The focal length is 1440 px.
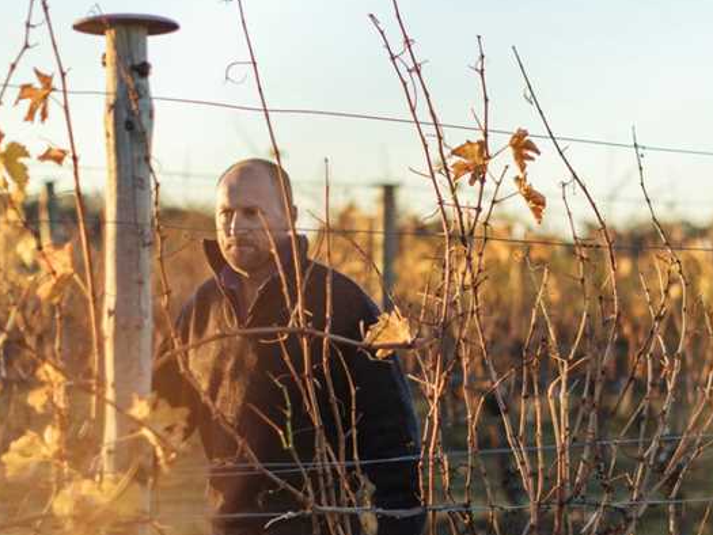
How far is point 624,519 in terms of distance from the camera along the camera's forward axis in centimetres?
333

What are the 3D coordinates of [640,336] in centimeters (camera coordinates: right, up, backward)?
(214, -52, -1092)

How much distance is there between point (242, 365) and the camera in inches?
136

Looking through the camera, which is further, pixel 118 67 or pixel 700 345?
pixel 700 345

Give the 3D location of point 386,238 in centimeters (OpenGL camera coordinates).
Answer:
(13, 13, -647)

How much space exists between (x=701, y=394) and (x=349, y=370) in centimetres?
82

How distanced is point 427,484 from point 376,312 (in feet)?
1.50

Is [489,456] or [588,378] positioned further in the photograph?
[489,456]

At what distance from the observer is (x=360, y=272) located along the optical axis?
1128 cm

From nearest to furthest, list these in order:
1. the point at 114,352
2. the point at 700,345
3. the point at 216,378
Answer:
the point at 114,352, the point at 216,378, the point at 700,345

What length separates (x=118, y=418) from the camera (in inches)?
114

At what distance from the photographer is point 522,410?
10.2ft

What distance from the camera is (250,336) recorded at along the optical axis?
344 cm

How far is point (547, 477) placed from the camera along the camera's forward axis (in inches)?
126

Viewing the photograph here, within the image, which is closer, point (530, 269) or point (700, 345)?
point (530, 269)

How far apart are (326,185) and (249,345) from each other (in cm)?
83

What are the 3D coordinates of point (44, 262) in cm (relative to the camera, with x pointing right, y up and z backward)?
(-58, 1, -266)

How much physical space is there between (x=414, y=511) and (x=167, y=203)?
8.75m

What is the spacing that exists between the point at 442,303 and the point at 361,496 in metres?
0.57

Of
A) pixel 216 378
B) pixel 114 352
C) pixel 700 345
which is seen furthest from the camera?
pixel 700 345

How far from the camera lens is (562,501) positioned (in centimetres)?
312

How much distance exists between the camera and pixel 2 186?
262 cm

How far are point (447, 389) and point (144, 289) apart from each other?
2.29ft
